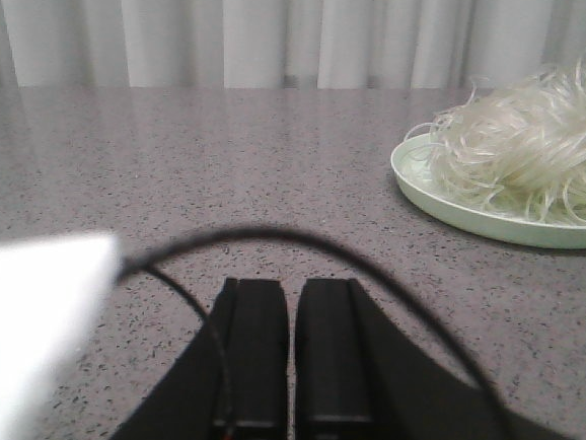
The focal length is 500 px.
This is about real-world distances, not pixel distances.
line length pixel (494,148) to pixel (394,352)	269 mm
pixel (461,296) depth from viewpoint	258 mm
distance to pixel (323,24) minus distance to pixel (494,148)	333 mm
